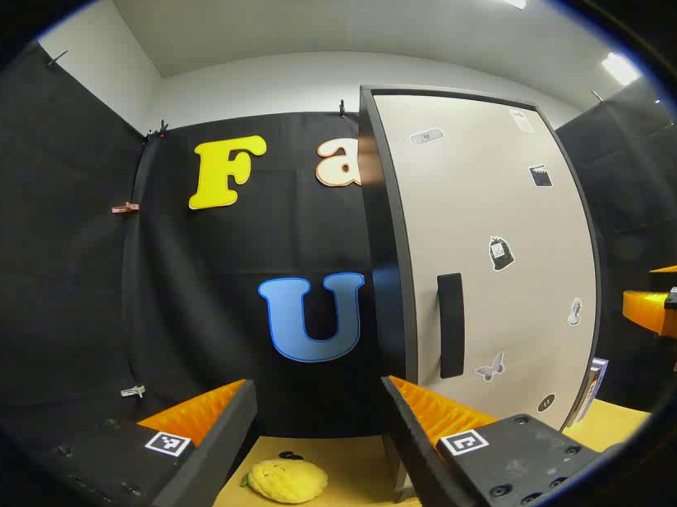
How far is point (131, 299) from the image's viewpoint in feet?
2.06

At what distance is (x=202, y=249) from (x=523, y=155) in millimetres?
845

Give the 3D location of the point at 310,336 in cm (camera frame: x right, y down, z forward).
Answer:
(-7.8, 27.7, 72.9)

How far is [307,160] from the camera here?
0.83 m

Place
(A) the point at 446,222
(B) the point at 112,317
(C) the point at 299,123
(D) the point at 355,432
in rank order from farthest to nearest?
(C) the point at 299,123 → (D) the point at 355,432 → (B) the point at 112,317 → (A) the point at 446,222

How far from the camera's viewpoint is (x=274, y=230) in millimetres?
774

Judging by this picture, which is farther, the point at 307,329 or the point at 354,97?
the point at 354,97

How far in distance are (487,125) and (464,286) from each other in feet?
0.98

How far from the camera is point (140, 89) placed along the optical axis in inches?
28.23

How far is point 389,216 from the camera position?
0.33 meters

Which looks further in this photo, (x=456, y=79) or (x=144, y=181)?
(x=456, y=79)

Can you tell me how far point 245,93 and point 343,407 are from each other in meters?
1.42

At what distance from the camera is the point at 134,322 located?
0.61 m

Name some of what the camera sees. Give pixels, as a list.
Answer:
- pale wooden table (360,501)
- yellow plush toy (288,481)

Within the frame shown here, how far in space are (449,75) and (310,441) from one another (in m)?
1.86

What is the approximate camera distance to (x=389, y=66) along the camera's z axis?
95.0cm

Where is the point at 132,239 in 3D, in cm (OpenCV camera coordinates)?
(-66.9, -5.8, 66.5)

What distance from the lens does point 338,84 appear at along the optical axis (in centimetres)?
93.2
